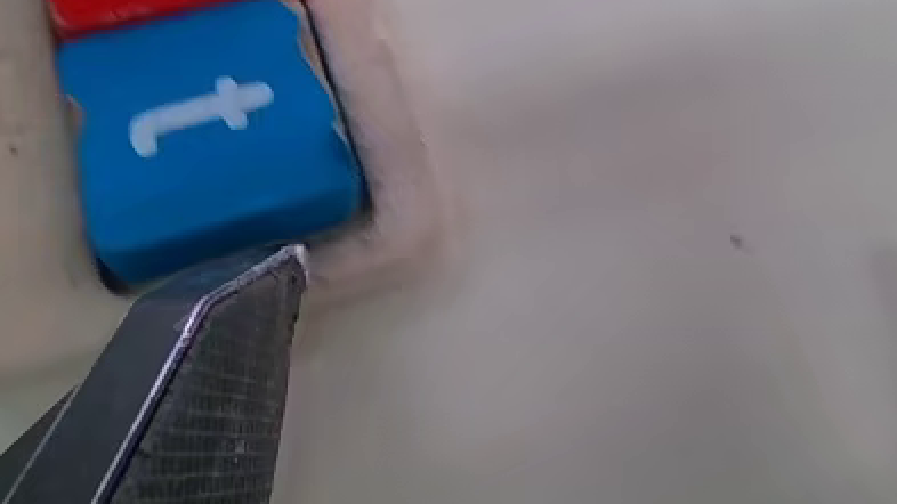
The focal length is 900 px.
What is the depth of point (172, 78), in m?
0.11
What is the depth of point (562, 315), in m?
0.11
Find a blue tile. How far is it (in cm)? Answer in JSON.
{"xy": [213, 147], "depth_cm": 10.4}
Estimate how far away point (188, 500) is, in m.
0.07
